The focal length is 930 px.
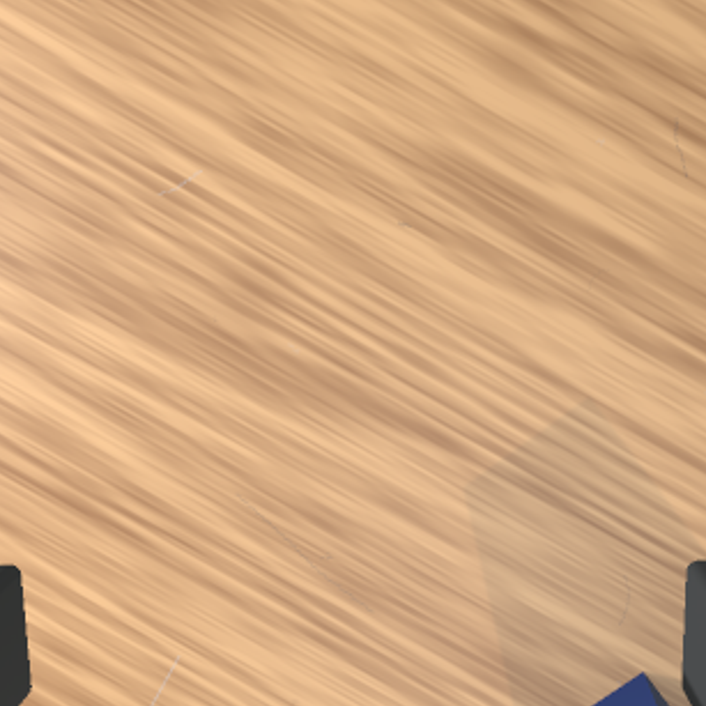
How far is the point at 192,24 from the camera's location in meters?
0.262

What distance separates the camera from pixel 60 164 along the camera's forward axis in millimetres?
271

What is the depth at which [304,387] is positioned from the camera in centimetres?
26.9

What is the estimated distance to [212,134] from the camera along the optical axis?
0.264 meters

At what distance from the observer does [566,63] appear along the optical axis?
0.818 ft

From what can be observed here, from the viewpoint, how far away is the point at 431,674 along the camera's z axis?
27.4 centimetres

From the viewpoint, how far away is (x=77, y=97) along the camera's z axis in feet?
0.880

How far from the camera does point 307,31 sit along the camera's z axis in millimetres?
258

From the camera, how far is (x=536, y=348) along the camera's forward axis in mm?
259
